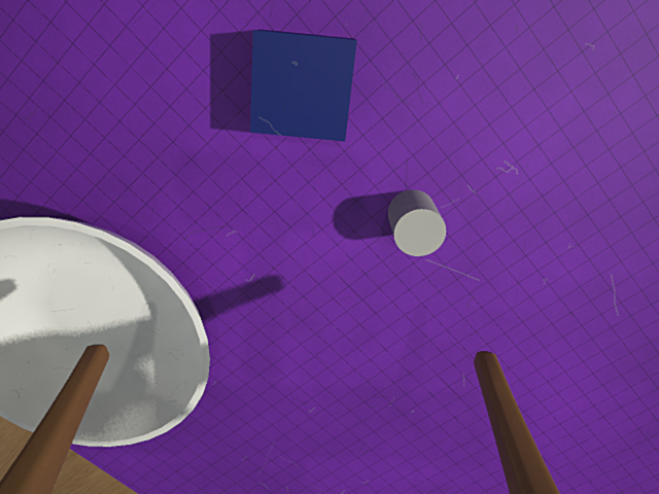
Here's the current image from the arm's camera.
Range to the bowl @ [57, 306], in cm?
20.3 centimetres or so.
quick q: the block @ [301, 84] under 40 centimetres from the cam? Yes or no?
Yes
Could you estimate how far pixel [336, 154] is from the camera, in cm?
17.8 centimetres or so.
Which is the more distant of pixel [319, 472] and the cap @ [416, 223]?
Pixel [319, 472].
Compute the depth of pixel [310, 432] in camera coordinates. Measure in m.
Depth: 0.240 metres.
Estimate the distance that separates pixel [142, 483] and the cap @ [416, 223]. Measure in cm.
Around 21.4 centimetres, point to point.
